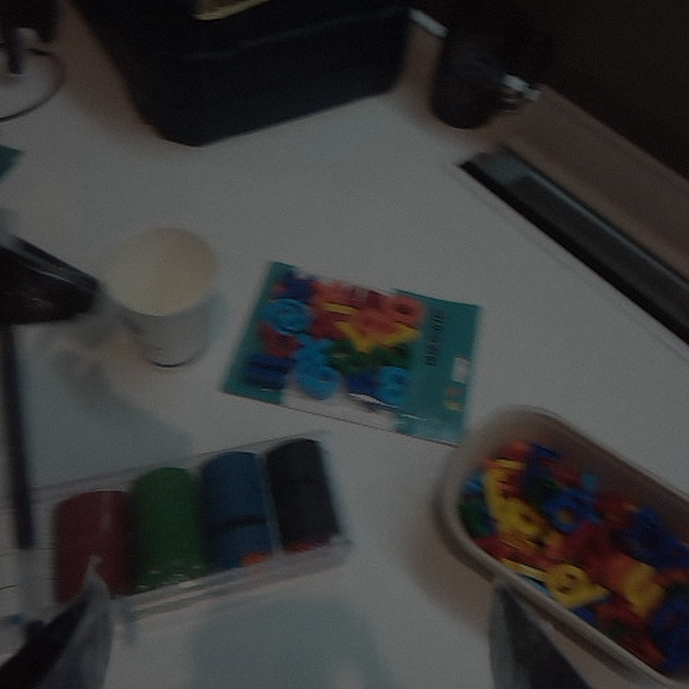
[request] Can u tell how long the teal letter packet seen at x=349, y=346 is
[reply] 17.4 centimetres
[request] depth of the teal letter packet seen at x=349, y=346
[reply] 48.4 centimetres
